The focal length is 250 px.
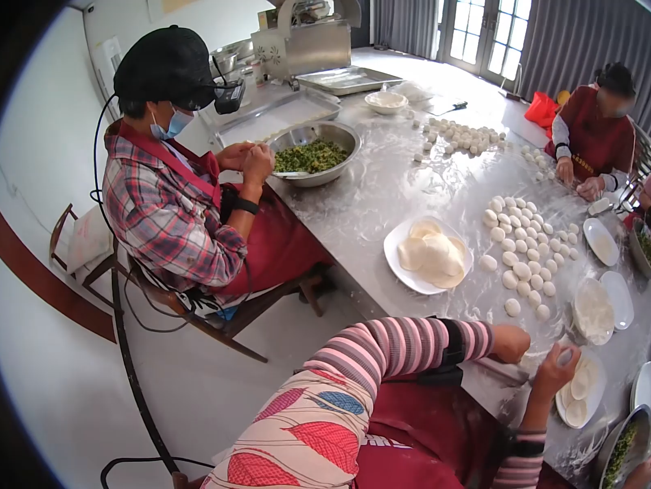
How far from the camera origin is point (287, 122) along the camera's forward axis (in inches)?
35.55

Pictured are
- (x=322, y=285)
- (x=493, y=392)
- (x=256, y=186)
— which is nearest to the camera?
(x=493, y=392)

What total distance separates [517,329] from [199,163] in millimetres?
767

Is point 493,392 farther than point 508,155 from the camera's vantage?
No

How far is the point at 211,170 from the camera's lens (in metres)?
0.546

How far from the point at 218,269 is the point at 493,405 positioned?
1.986 feet

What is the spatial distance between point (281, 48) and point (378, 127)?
732mm

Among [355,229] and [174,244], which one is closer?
[174,244]

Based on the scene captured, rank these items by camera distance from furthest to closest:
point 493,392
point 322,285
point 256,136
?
point 322,285, point 256,136, point 493,392

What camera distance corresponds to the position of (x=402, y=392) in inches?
15.80

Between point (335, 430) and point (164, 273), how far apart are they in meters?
0.492

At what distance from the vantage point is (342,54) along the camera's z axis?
1132mm

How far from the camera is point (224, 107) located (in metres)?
0.382

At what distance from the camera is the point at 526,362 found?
0.336 metres

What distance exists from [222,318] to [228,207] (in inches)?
11.98

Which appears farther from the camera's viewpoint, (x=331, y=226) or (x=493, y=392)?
(x=331, y=226)

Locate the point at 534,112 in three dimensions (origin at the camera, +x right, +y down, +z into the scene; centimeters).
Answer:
(235.8, -158.0, 182.7)

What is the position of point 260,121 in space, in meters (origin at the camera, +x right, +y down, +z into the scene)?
(-0.301, -0.537, 0.989)

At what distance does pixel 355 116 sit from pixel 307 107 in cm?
23.6

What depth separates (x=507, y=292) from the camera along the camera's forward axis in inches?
17.08

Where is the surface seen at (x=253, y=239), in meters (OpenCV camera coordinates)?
(-0.191, -0.013, 0.639)

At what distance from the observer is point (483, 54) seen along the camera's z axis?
278.4 centimetres

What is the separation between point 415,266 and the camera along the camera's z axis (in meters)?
0.484
